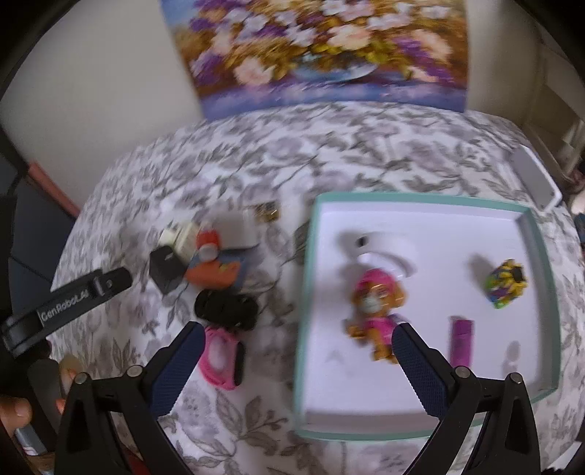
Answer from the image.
Estimate the distance from the camera to the point near 225,307. -> 20.7 cm
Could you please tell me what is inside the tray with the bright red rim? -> The tray's rim is actually green, and it holds a few small items, including a purple one.
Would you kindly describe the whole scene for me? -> A black gripper reaches over a table covered with a pale, patterned cloth. Several small objects are grouped on the left, while a shallow tray on the right holds a few more. A colourful panel stands at the back.
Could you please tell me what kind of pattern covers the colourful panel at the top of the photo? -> A floral pattern.
Depth comparison between the point at 214,275 and the purple lighter near 462,345: which is farther? -> the point at 214,275
How far apart are the white case near 380,252 and the purple lighter near 462,345 in real space, point to point? -> 12.1 cm
